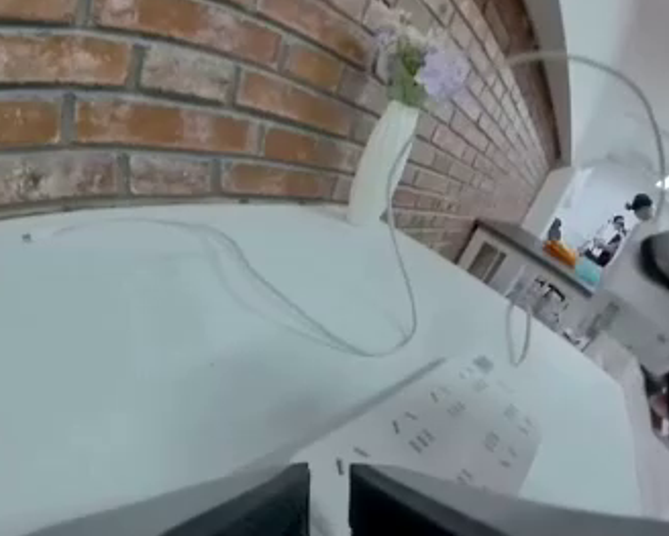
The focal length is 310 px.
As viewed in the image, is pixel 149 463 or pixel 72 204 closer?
pixel 149 463

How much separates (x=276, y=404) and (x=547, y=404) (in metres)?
0.286

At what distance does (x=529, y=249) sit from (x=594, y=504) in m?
1.385

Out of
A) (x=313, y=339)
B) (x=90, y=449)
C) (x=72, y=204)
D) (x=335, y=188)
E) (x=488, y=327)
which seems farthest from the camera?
(x=335, y=188)

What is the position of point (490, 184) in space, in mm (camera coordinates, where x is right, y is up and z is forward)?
(708, 397, 1330)

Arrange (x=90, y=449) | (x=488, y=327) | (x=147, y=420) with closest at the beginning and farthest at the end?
1. (x=90, y=449)
2. (x=147, y=420)
3. (x=488, y=327)

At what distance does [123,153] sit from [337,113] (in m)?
0.341

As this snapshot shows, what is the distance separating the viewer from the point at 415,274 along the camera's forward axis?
0.440 meters

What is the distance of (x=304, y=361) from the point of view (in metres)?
0.212

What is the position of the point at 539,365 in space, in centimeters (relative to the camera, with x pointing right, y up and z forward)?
(26.2, -11.7, 33.6)

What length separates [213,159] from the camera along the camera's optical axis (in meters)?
0.398

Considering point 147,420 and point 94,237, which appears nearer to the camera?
point 147,420

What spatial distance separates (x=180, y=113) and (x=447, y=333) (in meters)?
0.400

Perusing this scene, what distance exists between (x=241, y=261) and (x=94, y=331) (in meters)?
0.160

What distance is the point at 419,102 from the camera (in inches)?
18.34

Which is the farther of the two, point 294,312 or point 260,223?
point 260,223

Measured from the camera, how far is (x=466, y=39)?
2.115 feet

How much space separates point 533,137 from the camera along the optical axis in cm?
148.6

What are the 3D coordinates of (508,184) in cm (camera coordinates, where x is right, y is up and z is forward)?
(95.9, 48.5, 158.7)

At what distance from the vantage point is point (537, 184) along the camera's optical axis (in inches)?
89.30

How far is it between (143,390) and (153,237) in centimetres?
19.6

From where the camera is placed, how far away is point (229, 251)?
0.320 m

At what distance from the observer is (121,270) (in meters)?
0.234
